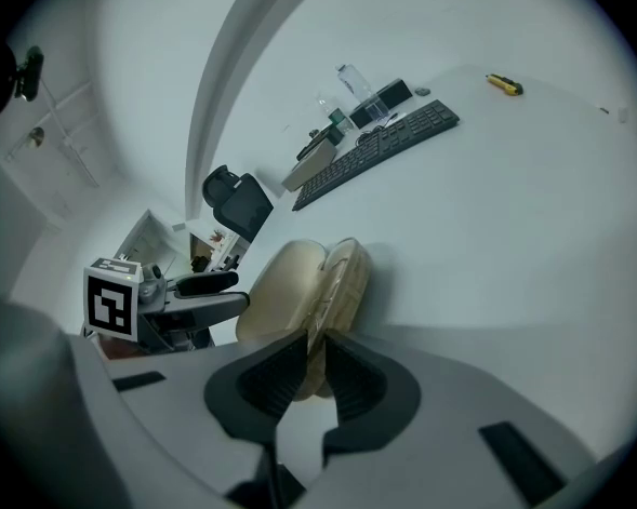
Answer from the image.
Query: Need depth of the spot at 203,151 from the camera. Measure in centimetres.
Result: 107.0
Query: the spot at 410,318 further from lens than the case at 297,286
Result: Nope.
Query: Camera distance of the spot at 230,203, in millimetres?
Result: 902
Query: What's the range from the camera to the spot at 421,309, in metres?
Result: 0.116
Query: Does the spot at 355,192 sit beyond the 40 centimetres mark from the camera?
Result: Nope.
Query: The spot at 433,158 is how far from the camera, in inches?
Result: 7.4
